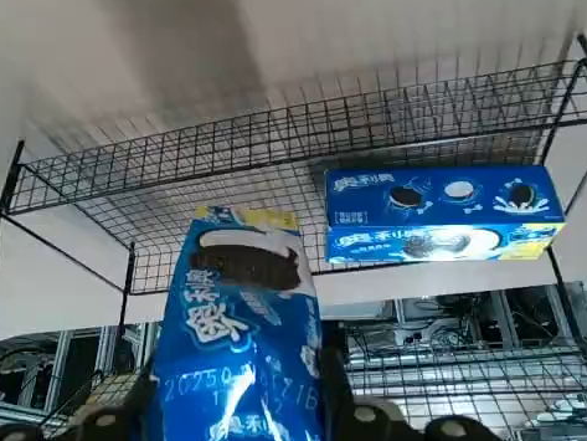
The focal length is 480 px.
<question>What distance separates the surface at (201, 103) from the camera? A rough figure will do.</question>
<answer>The depth is 33 centimeters.</answer>
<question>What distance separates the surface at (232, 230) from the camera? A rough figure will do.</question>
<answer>The depth is 18 centimeters.</answer>
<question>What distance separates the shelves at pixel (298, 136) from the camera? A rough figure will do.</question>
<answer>The depth is 35 centimeters.</answer>
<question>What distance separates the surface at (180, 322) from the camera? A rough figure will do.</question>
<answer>The depth is 14 centimeters.</answer>
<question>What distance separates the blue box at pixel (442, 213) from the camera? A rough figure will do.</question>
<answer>The depth is 36 centimeters.</answer>
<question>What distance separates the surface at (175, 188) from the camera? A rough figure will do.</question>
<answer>The depth is 41 centimeters.</answer>
